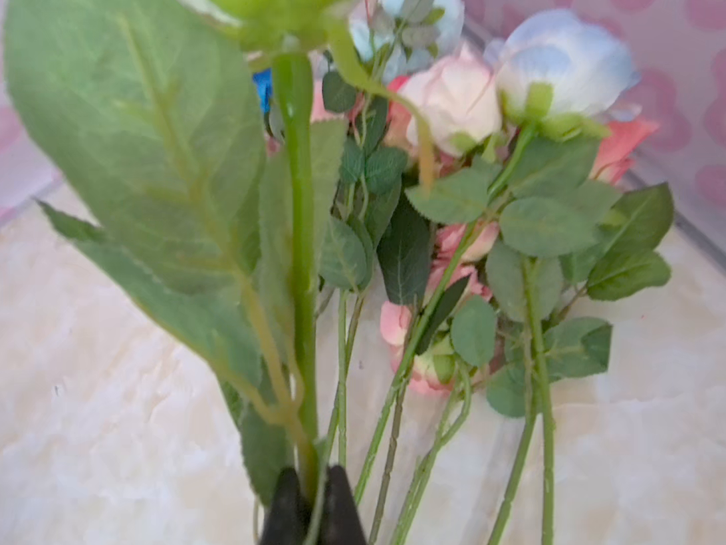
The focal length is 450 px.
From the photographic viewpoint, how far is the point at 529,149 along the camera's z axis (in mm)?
279

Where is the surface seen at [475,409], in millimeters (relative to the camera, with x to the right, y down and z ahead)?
(68, 80, 301)

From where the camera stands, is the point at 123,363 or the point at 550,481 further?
the point at 123,363

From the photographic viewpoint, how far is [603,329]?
0.888 ft

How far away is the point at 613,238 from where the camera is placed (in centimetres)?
28.7

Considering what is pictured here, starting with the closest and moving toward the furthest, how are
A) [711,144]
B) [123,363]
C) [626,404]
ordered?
[626,404] < [711,144] < [123,363]

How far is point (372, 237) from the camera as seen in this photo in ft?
0.960

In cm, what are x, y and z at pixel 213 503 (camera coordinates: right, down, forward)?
(-10.5, 14.8, 30.9)

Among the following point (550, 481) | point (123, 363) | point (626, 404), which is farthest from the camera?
point (123, 363)

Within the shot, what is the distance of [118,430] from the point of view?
1.118 feet

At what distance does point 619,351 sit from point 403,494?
6.09 inches

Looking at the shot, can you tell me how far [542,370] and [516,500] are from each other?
0.241 feet

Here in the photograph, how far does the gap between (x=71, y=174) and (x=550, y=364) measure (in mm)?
269

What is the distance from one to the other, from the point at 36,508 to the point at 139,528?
97 mm

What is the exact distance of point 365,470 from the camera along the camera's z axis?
274 millimetres

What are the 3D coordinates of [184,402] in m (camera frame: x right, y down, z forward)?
(-0.140, 0.094, 0.339)

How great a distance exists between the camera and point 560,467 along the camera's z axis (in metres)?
0.283

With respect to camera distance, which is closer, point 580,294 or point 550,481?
point 550,481

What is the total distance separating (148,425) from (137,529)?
6.5 centimetres

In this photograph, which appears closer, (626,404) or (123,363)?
(626,404)

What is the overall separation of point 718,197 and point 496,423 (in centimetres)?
22.8

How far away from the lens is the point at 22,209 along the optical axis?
1.518 feet

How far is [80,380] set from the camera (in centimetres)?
36.3
